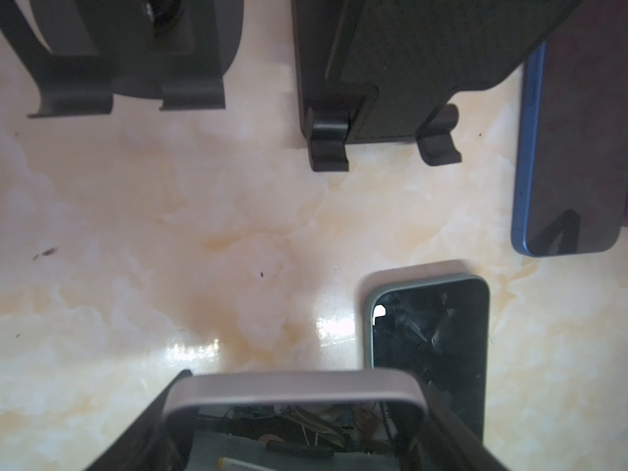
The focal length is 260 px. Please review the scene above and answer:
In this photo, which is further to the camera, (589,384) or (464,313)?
(589,384)

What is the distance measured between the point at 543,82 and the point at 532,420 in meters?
0.196

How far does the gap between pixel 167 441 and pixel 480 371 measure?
16.6 cm

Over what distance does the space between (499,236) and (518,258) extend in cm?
2.0

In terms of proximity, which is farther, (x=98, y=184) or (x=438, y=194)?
(x=438, y=194)

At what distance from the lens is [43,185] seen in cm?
10.2

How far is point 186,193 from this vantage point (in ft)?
0.384

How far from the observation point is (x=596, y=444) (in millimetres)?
206

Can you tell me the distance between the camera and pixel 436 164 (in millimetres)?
123

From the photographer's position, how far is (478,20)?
75mm

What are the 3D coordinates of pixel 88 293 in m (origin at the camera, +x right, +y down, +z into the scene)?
(-0.102, 0.025, 0.111)

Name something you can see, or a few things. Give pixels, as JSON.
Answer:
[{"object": "phone", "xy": [252, 389]}]

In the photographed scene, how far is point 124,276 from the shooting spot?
0.114 metres

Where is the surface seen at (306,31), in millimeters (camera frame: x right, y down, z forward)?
(-4, -84, 116)

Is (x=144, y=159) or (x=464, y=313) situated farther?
(x=464, y=313)

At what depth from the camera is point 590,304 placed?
189mm

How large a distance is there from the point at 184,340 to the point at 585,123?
0.788ft

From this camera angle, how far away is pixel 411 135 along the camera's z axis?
124mm
